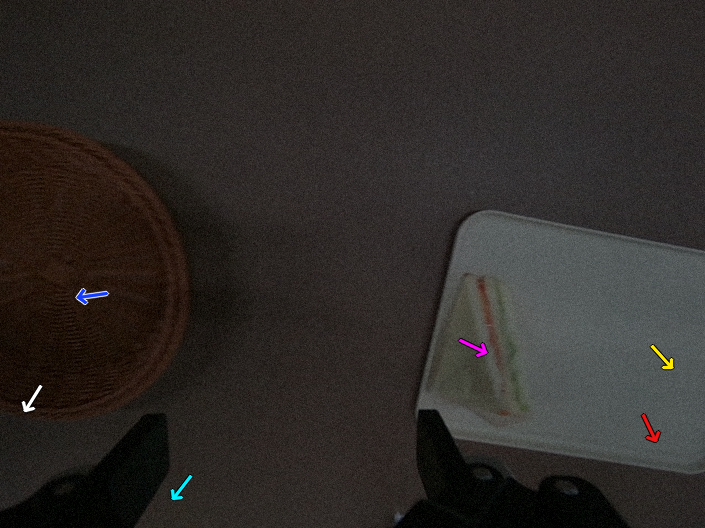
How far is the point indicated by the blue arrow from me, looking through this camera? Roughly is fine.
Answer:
about 45 centimeters
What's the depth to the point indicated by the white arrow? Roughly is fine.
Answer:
about 42 centimeters
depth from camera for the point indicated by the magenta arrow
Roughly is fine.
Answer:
about 47 centimeters
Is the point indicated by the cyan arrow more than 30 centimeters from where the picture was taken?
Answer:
yes
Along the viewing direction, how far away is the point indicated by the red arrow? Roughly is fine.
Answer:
about 51 centimeters
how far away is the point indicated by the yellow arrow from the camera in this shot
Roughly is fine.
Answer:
about 49 centimeters
